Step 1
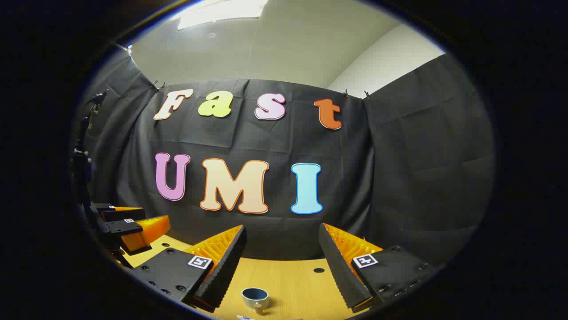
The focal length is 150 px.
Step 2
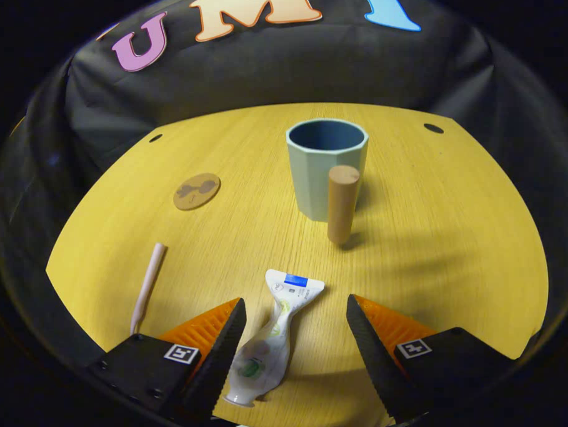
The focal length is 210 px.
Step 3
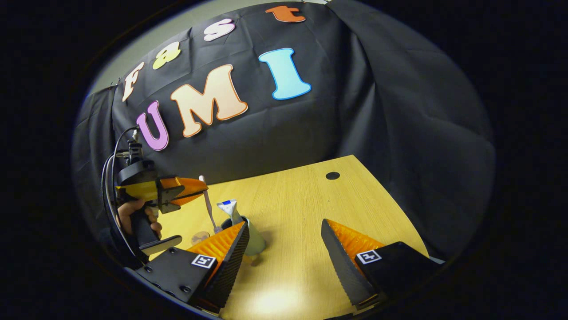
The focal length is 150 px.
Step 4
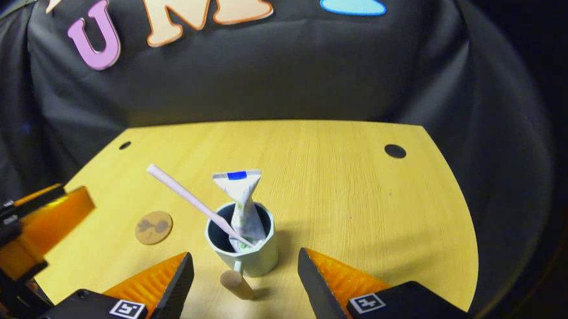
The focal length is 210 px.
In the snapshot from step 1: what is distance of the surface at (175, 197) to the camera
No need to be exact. 0.59 meters
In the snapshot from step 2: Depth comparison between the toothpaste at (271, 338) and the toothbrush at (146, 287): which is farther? The toothbrush
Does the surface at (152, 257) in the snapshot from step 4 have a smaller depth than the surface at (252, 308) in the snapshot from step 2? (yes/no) No
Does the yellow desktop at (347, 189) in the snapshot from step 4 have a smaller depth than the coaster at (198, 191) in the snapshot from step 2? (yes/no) No
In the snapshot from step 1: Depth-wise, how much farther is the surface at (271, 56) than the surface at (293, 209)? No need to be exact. 0.93 meters
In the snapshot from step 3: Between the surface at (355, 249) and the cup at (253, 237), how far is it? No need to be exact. 0.24 meters
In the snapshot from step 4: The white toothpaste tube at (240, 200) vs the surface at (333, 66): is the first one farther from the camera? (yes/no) No
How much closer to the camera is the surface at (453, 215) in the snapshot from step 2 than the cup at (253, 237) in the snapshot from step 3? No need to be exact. 0.06 meters
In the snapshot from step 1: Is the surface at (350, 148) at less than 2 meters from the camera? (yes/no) Yes
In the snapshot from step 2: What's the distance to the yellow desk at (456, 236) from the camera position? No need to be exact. 0.18 meters
